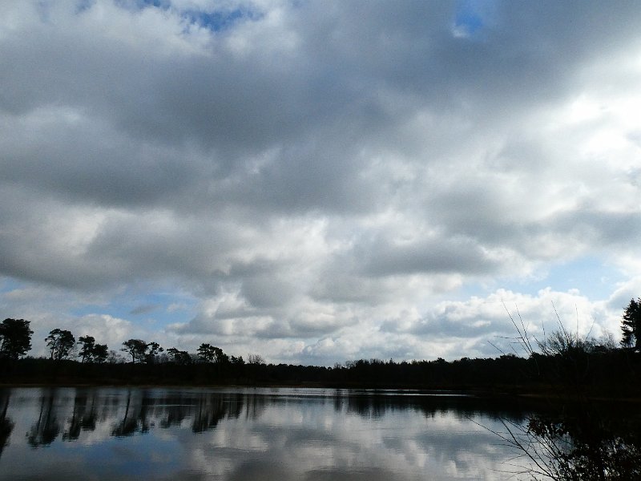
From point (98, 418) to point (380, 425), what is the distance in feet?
64.9

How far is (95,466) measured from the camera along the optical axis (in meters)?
18.0

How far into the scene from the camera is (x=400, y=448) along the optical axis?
24.3 m

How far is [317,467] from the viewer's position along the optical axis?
19.2 m

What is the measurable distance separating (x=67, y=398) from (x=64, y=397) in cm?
374

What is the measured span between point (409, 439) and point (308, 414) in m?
16.7

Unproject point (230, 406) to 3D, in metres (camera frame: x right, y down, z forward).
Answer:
(-9.20, 16.88, 48.97)

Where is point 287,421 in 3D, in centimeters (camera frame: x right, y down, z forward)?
(-250, 1358, 3606)

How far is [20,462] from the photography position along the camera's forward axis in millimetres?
17797

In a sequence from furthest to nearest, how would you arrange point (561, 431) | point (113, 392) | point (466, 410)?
1. point (113, 392)
2. point (466, 410)
3. point (561, 431)

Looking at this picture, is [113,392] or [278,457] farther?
[113,392]

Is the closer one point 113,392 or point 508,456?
point 508,456

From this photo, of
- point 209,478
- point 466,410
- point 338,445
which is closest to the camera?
point 209,478

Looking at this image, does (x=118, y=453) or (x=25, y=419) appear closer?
(x=118, y=453)

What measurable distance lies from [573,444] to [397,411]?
42.2 m

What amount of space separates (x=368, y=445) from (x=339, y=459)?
4.53 meters

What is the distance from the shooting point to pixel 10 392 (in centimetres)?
6500

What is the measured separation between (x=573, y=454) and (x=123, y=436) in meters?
24.3

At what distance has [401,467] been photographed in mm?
19750

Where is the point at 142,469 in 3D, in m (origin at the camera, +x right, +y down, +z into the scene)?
(-6.58, 8.45, 17.72)

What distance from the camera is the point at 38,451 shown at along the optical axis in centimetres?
1992

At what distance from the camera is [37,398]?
52.2 metres

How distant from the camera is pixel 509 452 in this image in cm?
2475
